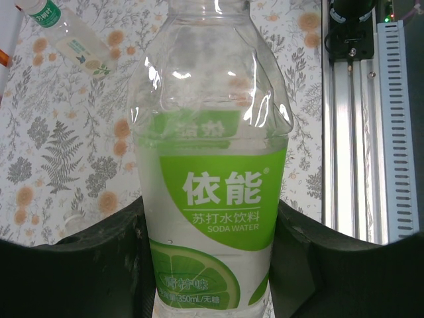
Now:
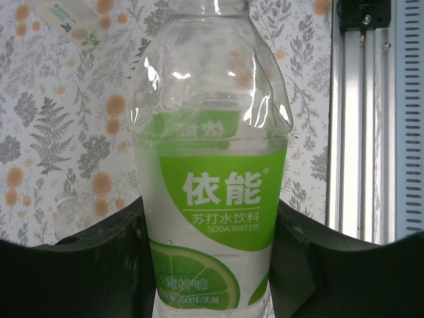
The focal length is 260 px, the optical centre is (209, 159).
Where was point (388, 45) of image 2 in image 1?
[373, 74]
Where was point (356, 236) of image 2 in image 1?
hidden
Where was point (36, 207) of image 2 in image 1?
[43, 225]
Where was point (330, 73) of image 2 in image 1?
[321, 99]
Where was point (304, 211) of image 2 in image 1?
hidden
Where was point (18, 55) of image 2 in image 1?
[34, 83]
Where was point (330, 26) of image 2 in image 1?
[320, 58]
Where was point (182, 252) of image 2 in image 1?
moved
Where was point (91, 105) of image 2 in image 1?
[100, 128]
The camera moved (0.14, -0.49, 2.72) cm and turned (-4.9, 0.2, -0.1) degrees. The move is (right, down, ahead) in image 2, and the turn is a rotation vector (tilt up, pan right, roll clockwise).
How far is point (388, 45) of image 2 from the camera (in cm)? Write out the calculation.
Match in image 1: (373, 74)
Lens distortion: small
Corrected for the turn = (373, 74) rotated by (4.9, -0.2, 0.1) degrees = (377, 49)
Disparity in x = 377 - 388 = -11 px
Pixels from centre = 377 - 209 = 168 px
Depth = (focal length · move right - pixels from centre · move ahead) / disparity = (260 · 0.14 - 168 · 2.72) / (-11) = (36.4 - 456.96) / (-11) = -420.56 / (-11) = 38.2 cm
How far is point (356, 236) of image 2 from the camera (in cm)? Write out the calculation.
Match in image 1: hidden, so can't triangulate
Estimated depth ≈ 37.2 cm
